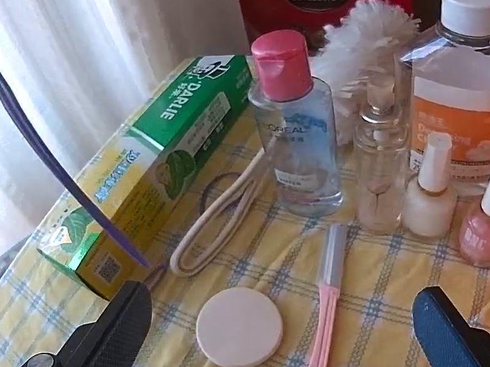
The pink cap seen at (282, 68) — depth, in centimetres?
About 18 centimetres from the camera.

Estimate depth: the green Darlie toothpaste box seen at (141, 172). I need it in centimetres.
Approximately 25 centimetres.

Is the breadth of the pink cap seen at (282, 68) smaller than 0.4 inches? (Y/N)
N

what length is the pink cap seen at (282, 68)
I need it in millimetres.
I'd say 36 millimetres.

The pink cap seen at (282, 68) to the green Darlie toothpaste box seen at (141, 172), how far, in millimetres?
They're about 130 millimetres apart.

